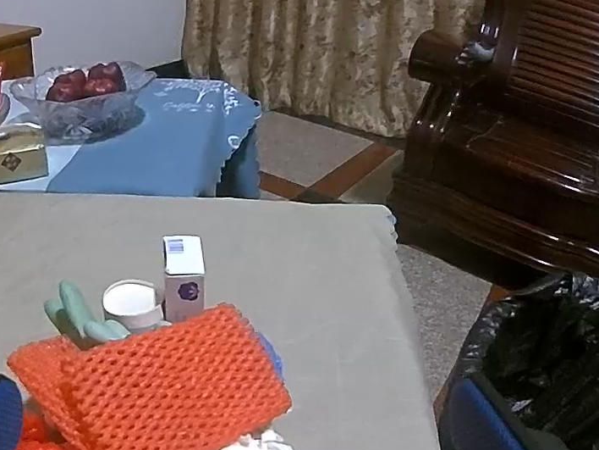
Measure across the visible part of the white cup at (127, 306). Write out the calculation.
Physical span: about 4.5 cm
Endpoints: (105, 314), (158, 297)
Span in the image = sqrt((158 - 105)^2 + (314 - 297)^2) = 56 px
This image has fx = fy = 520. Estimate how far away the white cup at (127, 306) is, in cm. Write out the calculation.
Distance from the camera = focal length * physical span / span in the image = 520 * 4.5 / 56 = 41.8 cm
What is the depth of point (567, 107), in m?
1.502
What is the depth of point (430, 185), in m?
1.401
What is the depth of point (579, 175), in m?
1.222
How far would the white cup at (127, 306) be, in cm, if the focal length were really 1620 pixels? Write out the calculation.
Distance from the camera = focal length * physical span / span in the image = 1620 * 4.5 / 56 = 130.2 cm
